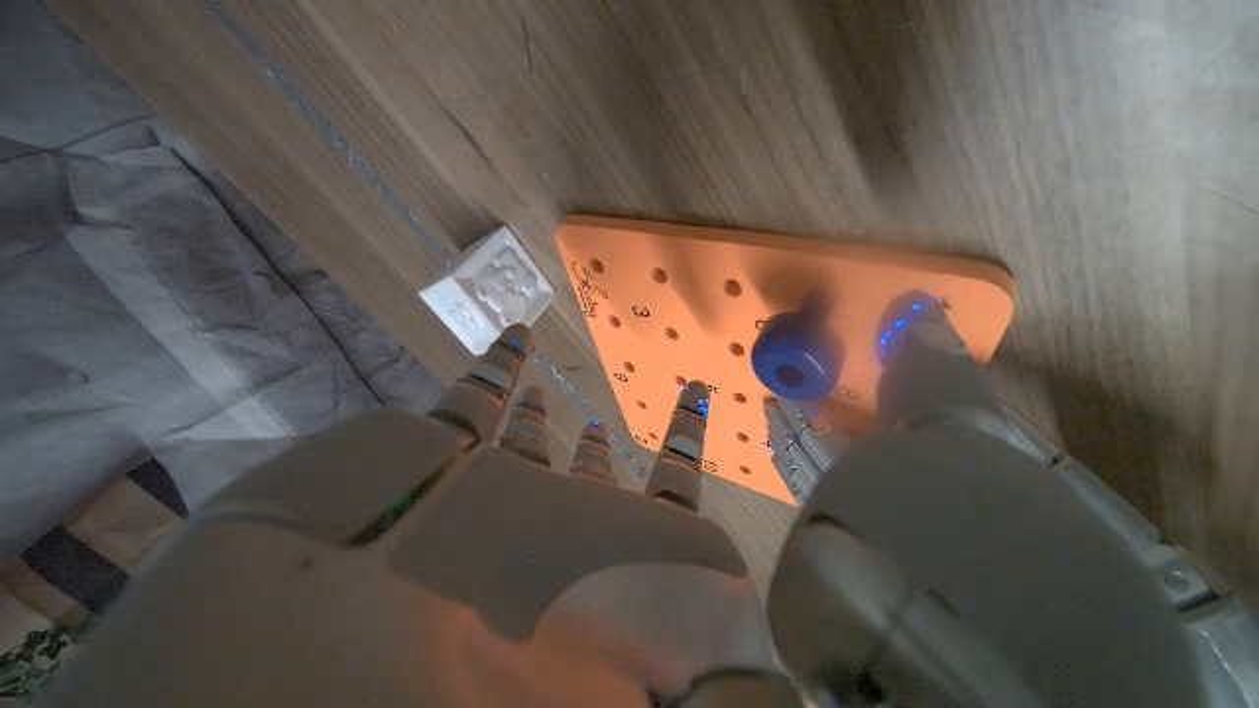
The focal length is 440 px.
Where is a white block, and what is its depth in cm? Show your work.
Pixel: (492, 294)
Edges: (450, 328), (529, 260)
Size in pixels = √((529 − 450)² + (328 − 260)²) = 104 px
Real size ≈ 6.4 cm
Depth = focal length × real size / size in pixels = 440 × 6.4 / 104 = 27.1 cm
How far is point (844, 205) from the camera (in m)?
0.163
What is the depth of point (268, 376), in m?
0.470
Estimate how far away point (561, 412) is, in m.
0.432
